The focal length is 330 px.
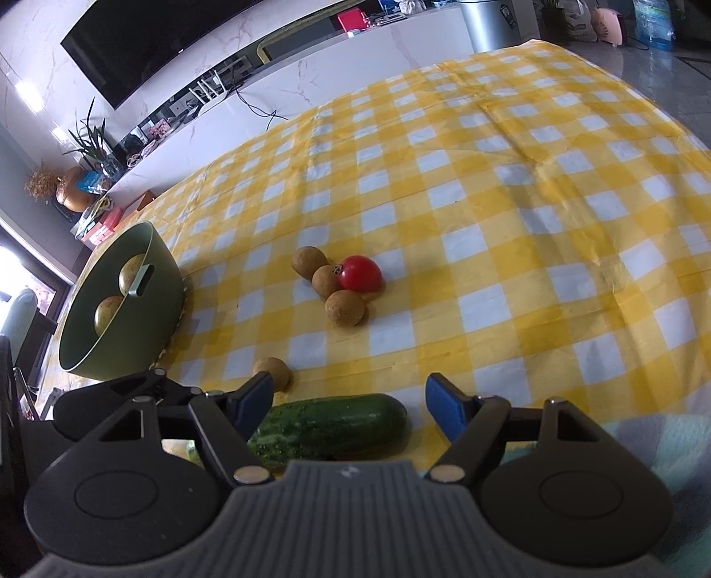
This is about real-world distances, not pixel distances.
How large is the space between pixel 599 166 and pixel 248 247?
352 millimetres

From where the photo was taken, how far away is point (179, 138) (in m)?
1.557

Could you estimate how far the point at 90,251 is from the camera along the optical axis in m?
2.208

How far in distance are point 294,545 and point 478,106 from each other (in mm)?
415

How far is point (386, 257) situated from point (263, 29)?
6.024ft

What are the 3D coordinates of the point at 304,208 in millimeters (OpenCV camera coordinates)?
(-46, -93, 333)

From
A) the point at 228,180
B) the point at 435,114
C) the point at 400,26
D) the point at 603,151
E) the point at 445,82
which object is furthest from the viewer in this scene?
the point at 400,26

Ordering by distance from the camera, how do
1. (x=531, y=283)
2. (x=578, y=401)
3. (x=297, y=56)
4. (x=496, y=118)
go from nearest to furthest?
1. (x=578, y=401)
2. (x=531, y=283)
3. (x=496, y=118)
4. (x=297, y=56)

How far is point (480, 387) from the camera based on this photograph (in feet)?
0.563

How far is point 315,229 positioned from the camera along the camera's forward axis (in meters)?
0.307

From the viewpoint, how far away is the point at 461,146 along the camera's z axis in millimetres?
289

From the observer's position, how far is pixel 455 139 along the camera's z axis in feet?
0.984

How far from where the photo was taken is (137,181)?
1.735 metres

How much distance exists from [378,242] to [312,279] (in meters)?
0.060

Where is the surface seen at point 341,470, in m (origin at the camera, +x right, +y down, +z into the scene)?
(-0.002, 0.031, 0.056)

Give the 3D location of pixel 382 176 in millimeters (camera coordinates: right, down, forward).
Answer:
(32, -121, 312)

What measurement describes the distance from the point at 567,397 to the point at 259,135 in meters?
0.584

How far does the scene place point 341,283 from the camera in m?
0.233

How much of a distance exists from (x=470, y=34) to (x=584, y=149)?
140.3 cm

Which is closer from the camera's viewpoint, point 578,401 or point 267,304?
point 578,401

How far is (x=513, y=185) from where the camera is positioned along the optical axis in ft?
0.772

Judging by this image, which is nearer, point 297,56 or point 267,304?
point 267,304

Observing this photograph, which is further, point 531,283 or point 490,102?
point 490,102
